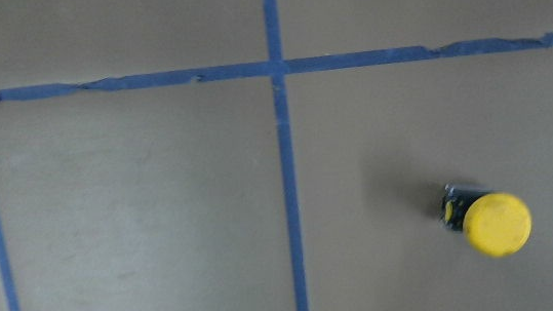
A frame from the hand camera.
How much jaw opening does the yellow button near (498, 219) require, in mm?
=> 39 mm
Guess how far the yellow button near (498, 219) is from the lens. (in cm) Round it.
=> 28 cm
